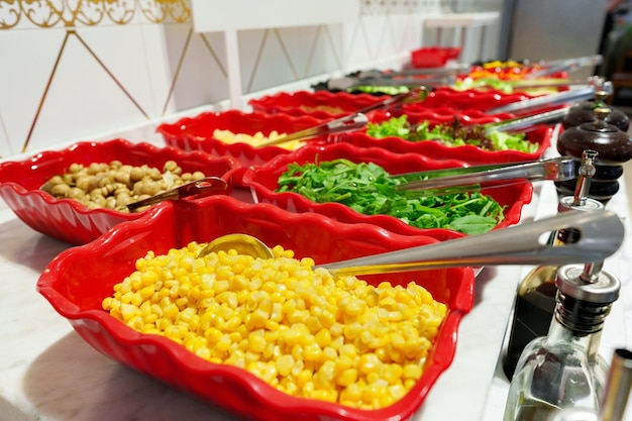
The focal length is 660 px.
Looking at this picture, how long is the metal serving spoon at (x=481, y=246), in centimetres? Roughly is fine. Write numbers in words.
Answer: Twenty-nine centimetres
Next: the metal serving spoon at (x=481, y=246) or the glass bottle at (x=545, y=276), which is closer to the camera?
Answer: The metal serving spoon
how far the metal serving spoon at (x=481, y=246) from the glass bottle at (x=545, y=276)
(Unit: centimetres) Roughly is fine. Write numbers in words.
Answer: Eighteen centimetres
